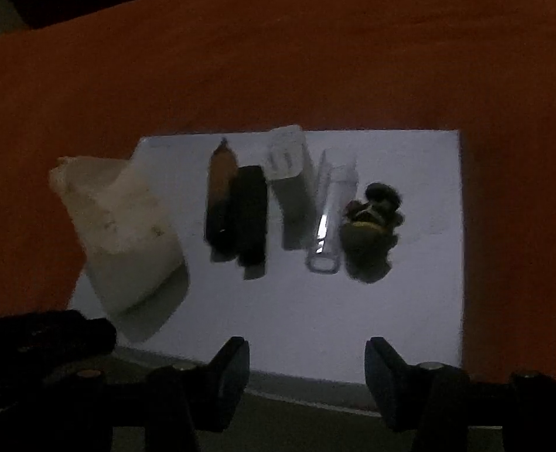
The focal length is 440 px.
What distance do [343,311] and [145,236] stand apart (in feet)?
0.572

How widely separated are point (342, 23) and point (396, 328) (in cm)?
44.0

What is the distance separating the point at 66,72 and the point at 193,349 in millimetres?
650

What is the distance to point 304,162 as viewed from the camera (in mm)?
346

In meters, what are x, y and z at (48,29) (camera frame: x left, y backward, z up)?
(0.570, -0.896, 0.485)

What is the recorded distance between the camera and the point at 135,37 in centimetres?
71.6

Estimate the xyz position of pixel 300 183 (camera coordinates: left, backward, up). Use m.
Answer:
(-0.017, -0.344, 0.033)

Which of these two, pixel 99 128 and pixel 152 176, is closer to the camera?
pixel 152 176

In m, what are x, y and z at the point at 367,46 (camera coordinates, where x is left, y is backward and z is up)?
(-0.111, -0.525, 0.233)

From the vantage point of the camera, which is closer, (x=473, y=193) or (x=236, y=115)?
(x=473, y=193)

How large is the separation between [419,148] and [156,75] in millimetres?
426

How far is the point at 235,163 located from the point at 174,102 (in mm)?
217

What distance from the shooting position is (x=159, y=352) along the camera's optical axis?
0.360m

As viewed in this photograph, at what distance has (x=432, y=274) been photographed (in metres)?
0.328

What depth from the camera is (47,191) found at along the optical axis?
22.77 inches

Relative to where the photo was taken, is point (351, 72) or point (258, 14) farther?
point (258, 14)

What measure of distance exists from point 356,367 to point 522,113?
1.055 ft

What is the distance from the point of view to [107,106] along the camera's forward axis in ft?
2.072

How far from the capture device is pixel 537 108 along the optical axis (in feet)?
1.326

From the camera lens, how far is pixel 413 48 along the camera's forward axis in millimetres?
501

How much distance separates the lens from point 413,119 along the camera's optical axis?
1.464 ft

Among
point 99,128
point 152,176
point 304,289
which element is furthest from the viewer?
point 99,128

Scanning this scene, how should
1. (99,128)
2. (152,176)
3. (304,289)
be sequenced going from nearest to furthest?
(304,289) → (152,176) → (99,128)
